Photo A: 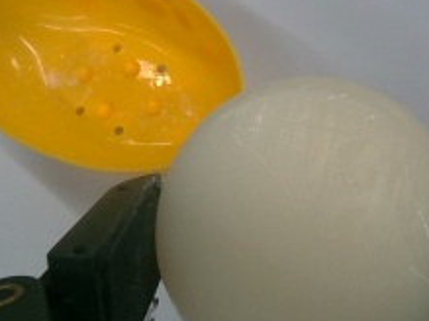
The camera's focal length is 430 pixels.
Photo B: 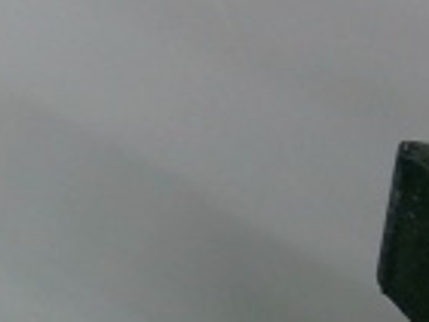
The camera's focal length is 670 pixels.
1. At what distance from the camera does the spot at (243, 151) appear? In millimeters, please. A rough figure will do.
140 mm.
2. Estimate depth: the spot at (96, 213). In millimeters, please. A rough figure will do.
133 mm.
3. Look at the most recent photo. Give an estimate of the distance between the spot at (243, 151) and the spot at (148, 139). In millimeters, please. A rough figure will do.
19 mm.
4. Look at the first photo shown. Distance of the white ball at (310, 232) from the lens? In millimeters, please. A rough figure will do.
78 mm.
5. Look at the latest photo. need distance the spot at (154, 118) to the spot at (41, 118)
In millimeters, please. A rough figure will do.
24 mm.
